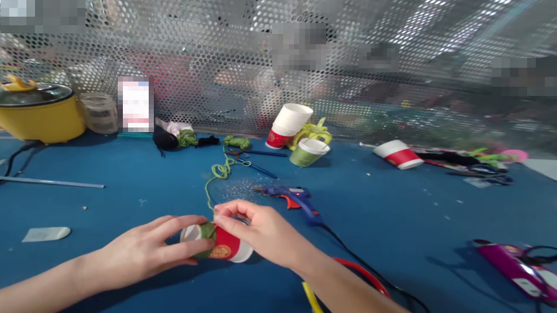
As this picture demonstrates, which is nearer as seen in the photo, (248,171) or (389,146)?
(248,171)

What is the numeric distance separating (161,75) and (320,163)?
50.7 centimetres

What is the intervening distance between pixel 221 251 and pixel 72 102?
479 millimetres

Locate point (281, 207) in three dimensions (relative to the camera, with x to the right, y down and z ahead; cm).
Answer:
(0.6, 13.6, 38.6)

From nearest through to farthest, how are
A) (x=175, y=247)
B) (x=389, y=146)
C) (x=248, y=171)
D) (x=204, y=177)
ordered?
(x=175, y=247) → (x=204, y=177) → (x=248, y=171) → (x=389, y=146)

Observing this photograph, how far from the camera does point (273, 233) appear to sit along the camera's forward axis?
0.191 metres

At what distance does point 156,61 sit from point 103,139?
27.4 centimetres

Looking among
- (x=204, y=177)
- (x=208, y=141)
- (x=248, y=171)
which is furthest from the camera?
(x=208, y=141)

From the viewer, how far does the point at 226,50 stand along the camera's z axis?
38.7 centimetres

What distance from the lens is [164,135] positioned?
38.5 cm

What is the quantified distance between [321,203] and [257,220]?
259 mm

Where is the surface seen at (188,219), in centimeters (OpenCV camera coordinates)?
(-9.7, 9.5, 18.2)

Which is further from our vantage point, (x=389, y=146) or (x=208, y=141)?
(x=389, y=146)

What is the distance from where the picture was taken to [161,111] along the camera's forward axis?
0.446 metres

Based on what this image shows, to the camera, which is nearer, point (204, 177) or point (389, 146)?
point (204, 177)

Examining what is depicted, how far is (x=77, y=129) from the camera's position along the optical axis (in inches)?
12.02

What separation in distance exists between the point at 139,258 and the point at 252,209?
0.441 feet

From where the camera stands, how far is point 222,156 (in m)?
0.451

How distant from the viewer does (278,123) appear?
521mm

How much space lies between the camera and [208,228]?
20.2 centimetres

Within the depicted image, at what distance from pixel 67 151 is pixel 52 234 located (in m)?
0.255

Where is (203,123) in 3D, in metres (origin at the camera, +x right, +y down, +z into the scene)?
(-0.217, -0.136, 0.524)

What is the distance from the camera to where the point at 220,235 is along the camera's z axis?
20.4 centimetres
